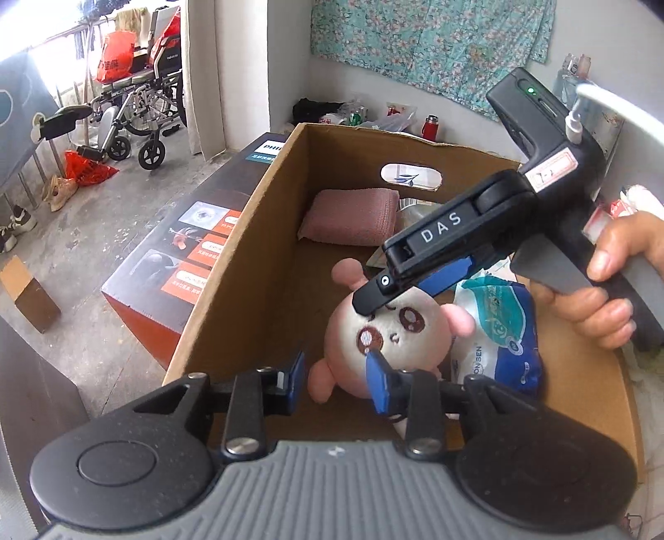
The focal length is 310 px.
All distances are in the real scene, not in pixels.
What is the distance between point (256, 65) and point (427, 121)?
39.80 inches

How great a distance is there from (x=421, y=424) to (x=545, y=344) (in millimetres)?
257

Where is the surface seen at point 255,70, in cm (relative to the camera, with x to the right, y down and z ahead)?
(-37.8, -98.9, 117.1)

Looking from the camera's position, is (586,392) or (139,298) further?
(139,298)

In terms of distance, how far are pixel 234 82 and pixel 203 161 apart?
44.7 cm

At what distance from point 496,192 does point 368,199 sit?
0.258 m

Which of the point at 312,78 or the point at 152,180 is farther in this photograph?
the point at 312,78

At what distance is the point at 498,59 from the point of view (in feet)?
4.069

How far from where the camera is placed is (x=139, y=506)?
36mm

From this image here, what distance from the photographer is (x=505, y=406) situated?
0.076 m

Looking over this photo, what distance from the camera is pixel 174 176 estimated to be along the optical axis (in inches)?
52.88

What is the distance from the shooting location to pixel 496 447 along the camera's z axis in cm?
5.5

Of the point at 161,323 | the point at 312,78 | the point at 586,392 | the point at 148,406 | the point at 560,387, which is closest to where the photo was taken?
the point at 148,406

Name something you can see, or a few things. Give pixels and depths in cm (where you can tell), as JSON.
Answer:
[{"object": "cardboard box", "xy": [249, 233], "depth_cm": 22.3}, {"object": "handle cut-out", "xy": [411, 177], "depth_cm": 37.4}, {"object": "plush toy", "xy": [384, 332]}]

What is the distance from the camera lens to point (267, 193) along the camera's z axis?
249mm

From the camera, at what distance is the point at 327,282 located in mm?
318

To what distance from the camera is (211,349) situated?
17.6cm

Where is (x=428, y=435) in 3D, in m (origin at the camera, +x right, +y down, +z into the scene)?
(0.021, 0.035, 0.063)
